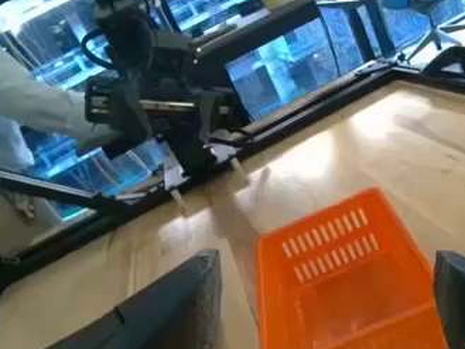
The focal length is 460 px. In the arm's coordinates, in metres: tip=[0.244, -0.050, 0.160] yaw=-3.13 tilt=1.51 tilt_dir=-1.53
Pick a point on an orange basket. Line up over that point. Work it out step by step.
Orange basket: at (349, 320)
Spot straight below the gripper: below the image
Gap right in the image ≈ -0.039 m
Gap up in the image ≈ 0.182 m
Image right, in the arm's axes = (cos(yaw), sin(yaw)) = (cos(-3.13), sin(-3.13)) = (-1.000, -0.012)
Image up, in the arm's axes = (-sin(yaw), cos(yaw)) = (0.012, -1.000)
Move = gap right × image right + gap up × image up = -0.039 × (-1.000, -0.012) + 0.182 × (0.012, -1.000) = (0.041, -0.182) m
Target = tip + move = (0.244, -0.050) + (0.041, -0.182) = (0.285, -0.232) m
Length of the move = √(0.041² + (-0.182)²) = 0.187 m
Lined up already (within 0.02 m)? 0.187 ≥ 0.02, so no
